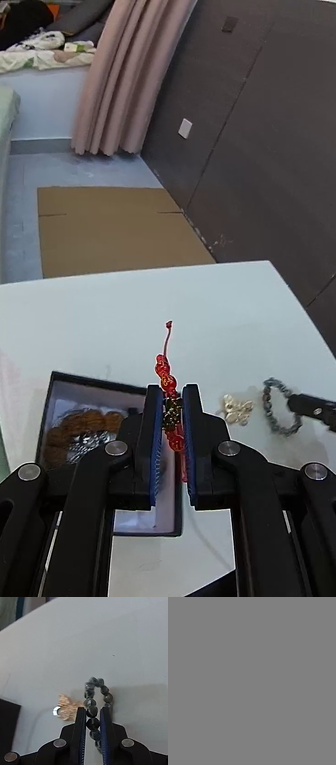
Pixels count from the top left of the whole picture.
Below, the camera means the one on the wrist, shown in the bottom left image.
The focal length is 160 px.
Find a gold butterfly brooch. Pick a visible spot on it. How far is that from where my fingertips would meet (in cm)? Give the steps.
Where the fingertips would meet: at (92, 716), depth ≈ 12.9 cm
Gold butterfly brooch: at (66, 707), depth ≈ 18.1 cm
Forward = object depth - fingertip depth = 18.1 - 12.9 = 5.2 cm
Right of the fingertips ≈ -3.0 cm
Down from the fingertips ≈ 0.5 cm
Straight-line distance = √(forward² + right² + down²) = √(5.2² + (-3.0)² + 0.5²) = 6.0 cm
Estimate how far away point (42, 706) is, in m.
0.199
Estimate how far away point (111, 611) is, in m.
0.209
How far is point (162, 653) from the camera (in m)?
0.162
